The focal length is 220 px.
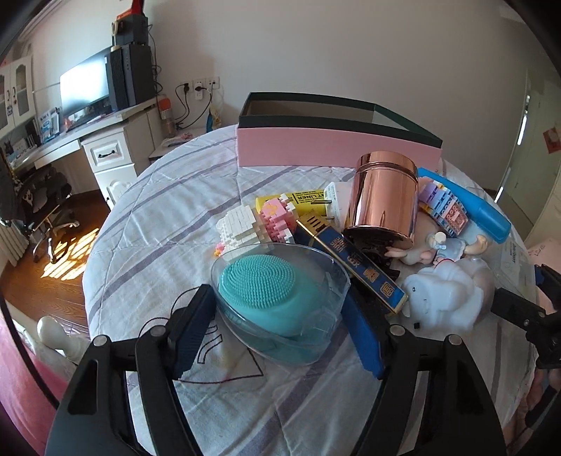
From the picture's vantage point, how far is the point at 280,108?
0.398 m

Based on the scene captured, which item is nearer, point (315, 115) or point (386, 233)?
point (386, 233)

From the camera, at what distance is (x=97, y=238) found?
5.94 inches

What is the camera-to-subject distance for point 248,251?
0.381 feet

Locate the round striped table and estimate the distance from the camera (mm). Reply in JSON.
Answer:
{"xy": [168, 232], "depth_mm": 155}

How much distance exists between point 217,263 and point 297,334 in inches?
2.36

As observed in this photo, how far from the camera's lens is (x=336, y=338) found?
100 mm

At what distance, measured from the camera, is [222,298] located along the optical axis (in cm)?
9.8

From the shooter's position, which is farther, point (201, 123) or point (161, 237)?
point (201, 123)

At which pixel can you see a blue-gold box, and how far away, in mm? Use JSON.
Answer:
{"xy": [354, 260], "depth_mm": 112}

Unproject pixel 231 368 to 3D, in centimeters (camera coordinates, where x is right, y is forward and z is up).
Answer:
(-2.1, 8.6, -6.6)

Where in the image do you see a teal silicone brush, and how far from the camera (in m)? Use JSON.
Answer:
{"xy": [277, 298], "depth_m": 0.089}

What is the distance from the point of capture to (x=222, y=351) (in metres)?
0.093

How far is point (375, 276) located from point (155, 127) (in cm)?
133.5

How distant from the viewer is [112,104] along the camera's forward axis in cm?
76.4

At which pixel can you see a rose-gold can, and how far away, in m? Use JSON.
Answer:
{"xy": [382, 200], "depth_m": 0.109}

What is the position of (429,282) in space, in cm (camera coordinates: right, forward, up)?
(7.7, 8.5, -2.6)

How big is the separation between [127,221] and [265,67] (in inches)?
52.68

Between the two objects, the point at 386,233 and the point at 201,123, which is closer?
the point at 386,233

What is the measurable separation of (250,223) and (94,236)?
1620mm

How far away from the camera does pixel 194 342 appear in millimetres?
79
